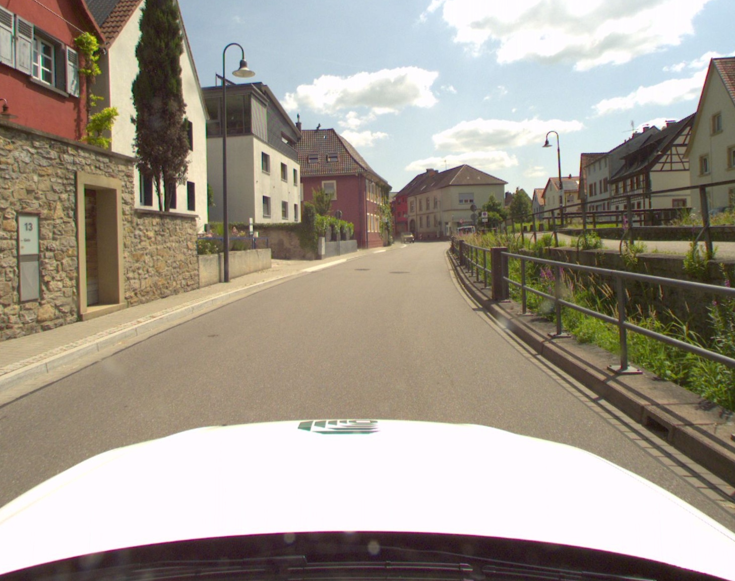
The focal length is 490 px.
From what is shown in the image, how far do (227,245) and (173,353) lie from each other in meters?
8.55

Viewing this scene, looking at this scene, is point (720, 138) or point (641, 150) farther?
point (641, 150)

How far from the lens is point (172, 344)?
660 centimetres

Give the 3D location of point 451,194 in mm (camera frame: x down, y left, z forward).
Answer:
(-15161, -13042, 77846)

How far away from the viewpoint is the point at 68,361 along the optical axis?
229 inches

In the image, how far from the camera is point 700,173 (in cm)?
3871

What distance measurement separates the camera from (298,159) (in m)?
47.3

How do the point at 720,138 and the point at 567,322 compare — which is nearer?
the point at 567,322

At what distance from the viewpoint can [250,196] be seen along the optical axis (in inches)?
1148

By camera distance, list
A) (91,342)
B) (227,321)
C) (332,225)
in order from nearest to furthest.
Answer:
(91,342) → (227,321) → (332,225)

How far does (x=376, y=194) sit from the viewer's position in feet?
173

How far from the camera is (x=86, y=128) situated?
1152cm

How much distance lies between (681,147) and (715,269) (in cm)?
5147

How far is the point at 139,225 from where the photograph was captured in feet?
31.2

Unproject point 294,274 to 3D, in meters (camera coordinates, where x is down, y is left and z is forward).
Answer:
(-0.60, 2.80, 17.92)

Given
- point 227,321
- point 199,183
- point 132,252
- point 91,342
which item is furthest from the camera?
point 199,183

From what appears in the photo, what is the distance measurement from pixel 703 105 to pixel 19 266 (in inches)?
1751

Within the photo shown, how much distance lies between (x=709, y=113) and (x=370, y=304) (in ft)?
126

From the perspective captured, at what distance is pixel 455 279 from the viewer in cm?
1625

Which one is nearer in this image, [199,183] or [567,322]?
[567,322]

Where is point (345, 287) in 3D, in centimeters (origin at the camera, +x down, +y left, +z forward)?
(-12, 69, 1379)

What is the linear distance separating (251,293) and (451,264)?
44.1 feet

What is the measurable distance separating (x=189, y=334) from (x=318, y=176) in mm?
40243
